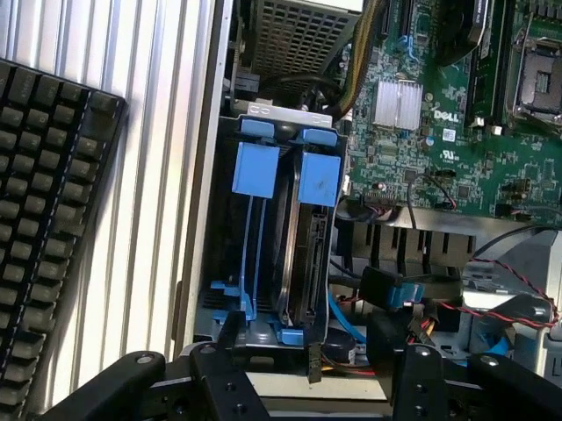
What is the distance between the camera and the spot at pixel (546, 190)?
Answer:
About 36 cm.
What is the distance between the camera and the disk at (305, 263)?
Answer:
About 19 cm.
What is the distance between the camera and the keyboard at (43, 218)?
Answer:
About 28 cm.
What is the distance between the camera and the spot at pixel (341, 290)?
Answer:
About 24 cm.
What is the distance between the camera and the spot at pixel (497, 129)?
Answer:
About 33 cm.
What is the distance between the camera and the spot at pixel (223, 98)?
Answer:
About 19 cm.
